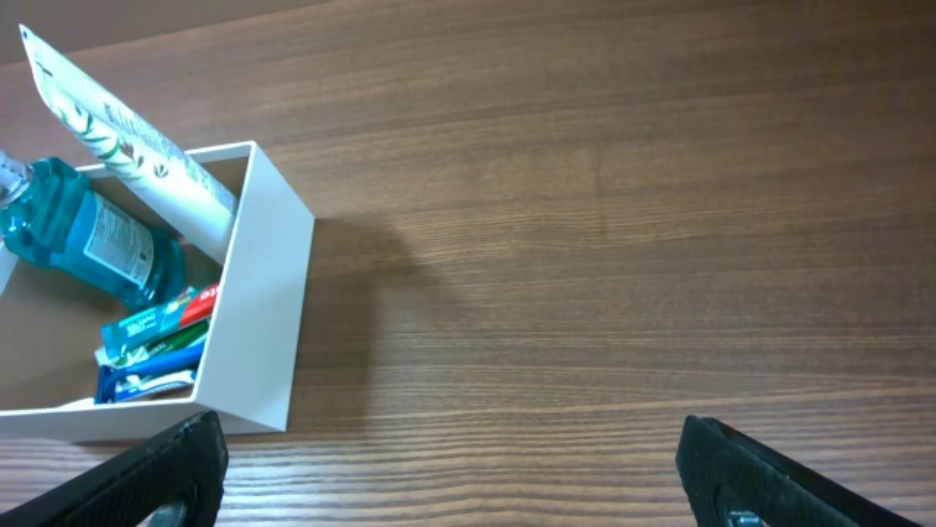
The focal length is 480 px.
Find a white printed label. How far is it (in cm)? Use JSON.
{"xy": [119, 248], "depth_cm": 34.8}
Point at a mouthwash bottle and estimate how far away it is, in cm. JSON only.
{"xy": [66, 229], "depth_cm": 31.1}
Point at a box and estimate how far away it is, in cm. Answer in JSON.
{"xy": [56, 309], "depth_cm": 35.4}
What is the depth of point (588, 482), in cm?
29.4
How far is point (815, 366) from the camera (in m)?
0.303
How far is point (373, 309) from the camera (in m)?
0.375
